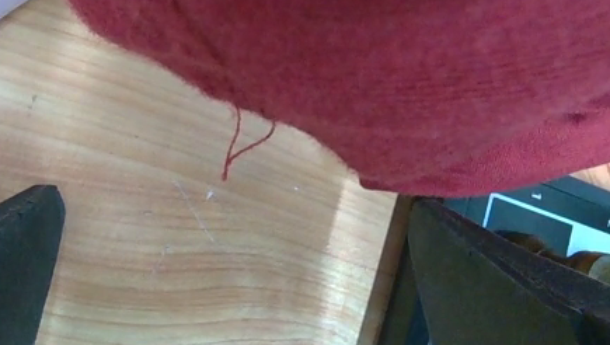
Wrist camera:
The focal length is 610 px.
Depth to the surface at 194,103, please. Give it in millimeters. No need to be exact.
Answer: 161
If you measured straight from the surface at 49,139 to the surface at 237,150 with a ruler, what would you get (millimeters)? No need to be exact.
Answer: 50
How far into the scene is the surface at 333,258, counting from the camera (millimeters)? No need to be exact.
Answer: 180
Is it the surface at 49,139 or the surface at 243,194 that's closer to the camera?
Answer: surface at 49,139
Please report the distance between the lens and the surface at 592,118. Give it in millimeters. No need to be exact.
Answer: 160
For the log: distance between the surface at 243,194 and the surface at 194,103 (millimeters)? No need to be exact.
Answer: 29
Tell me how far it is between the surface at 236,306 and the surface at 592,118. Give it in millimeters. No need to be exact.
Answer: 104
